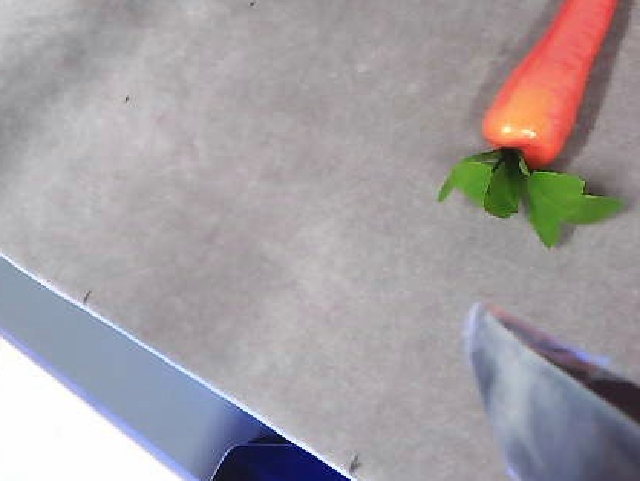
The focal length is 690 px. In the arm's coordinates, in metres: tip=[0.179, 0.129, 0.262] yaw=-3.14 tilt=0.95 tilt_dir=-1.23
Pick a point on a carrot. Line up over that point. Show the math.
Carrot: pixel (556, 62)
Spot straight below the gripper: (451, 477)
Error right in the image ≈ 0.087 m
Error up in the image ≈ 0.195 m
Image right, in the arm's axes = (cos(yaw), sin(yaw)) = (cos(-3.14), sin(-3.14)) = (-1.000, -0.002)
Image up, in the arm's axes = (-sin(yaw), cos(yaw)) = (0.002, -1.000)
Move = error right × image right + error up × image up = 0.087 × (-1.000, -0.002) + 0.195 × (0.002, -1.000) = (-0.087, -0.195) m
Goal = tip + move = (0.179, 0.129) + (-0.087, -0.195) = (0.092, -0.066) m
Distance to move = √((-0.087)² + (-0.195)²) = 0.214 m
Already lined up (within 0.02 m)? 0.214 ≥ 0.02, so no
